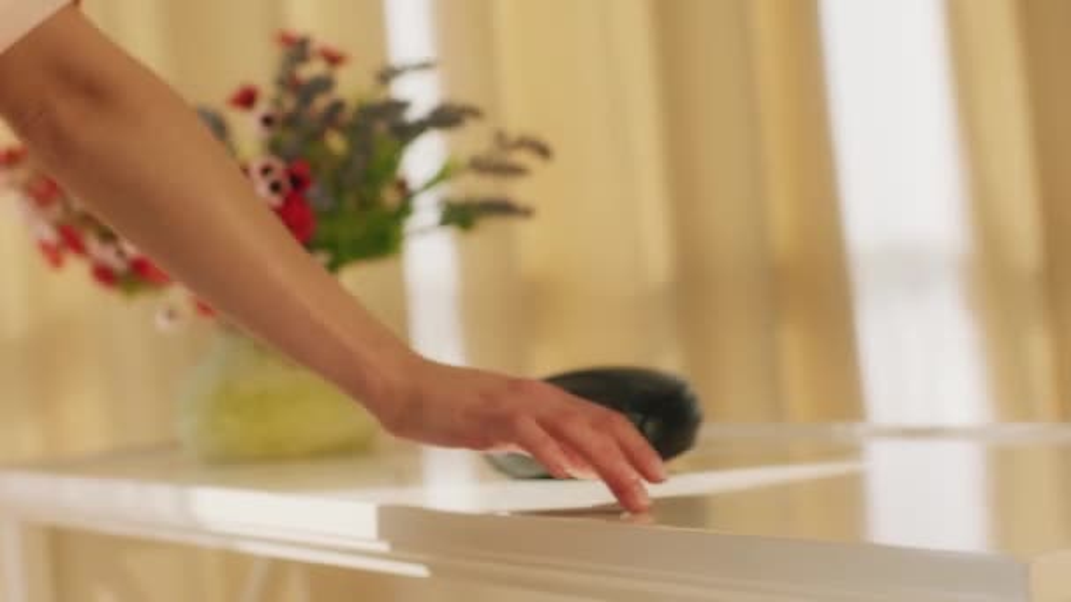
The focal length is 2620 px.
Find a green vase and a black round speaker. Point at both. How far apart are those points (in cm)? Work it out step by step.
Green vase: at (265, 407), depth ≈ 221.8 cm
Black round speaker: at (631, 400), depth ≈ 174.2 cm
Offset across the image ≈ 29.4 cm
Depth offset = 221.8 − 174.2 = 47.6 cm
Total distance = √(offset across the image² + depth offset²) = √(29.4² + 47.6²) = 55.9 cm
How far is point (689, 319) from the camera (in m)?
2.740
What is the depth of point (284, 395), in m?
2.224
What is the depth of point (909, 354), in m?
2.551
